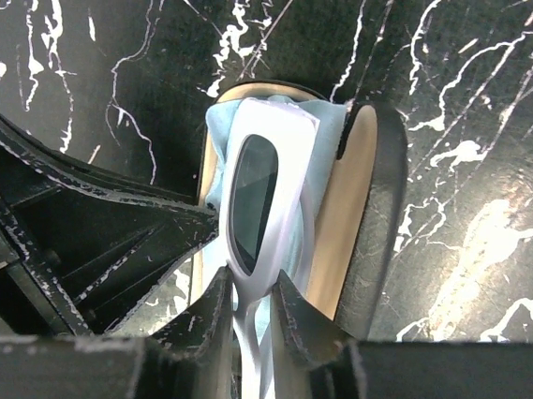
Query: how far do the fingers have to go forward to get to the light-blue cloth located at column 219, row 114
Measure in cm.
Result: About 5.3cm along the axis.
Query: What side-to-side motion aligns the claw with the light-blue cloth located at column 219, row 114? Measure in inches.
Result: For the light-blue cloth located at column 219, row 114: 0.5in left.
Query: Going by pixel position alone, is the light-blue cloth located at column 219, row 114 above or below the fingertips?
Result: The light-blue cloth located at column 219, row 114 appears above the fingertips in the picture.
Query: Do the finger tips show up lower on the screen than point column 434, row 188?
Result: Yes.
